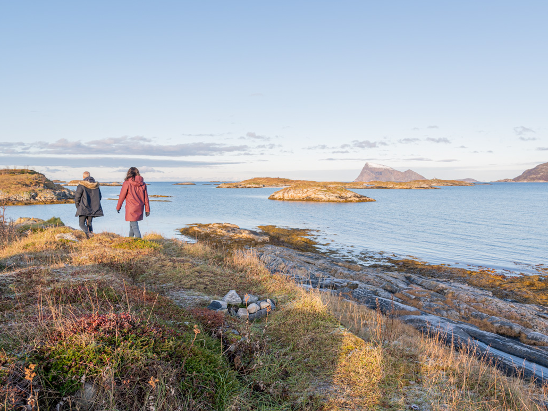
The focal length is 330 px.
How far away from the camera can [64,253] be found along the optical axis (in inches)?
402

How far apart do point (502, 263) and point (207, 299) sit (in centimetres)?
1883

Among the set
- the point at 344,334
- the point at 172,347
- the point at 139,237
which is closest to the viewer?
the point at 172,347

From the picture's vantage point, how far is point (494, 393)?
15.5 ft

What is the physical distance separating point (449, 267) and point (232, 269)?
13181 millimetres

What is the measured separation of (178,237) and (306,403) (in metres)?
21.8

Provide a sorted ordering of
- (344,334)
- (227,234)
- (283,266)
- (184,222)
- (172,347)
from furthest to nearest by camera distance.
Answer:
(184,222) → (227,234) → (283,266) → (344,334) → (172,347)

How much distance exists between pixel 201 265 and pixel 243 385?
20.6ft

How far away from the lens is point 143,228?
93.4 feet

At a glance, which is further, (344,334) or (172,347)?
(344,334)

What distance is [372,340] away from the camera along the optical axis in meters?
5.87

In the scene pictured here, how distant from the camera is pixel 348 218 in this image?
40360mm

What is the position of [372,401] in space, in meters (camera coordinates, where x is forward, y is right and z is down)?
(4.29, 1.30, 2.60)

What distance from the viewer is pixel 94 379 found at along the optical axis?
3.37 m

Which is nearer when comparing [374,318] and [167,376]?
[167,376]

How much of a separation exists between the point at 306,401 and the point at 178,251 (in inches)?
369

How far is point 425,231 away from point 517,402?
93.9 ft

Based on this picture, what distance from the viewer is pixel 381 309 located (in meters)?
10.2

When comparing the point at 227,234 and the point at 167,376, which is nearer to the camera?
the point at 167,376

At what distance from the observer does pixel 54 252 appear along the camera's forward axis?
33.8 feet

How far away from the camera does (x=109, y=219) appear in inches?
1314

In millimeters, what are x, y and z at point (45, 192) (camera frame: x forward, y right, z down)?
(51450, -35713, -1994)

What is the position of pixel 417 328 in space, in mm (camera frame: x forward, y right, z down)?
(8736, 3840, 3302)
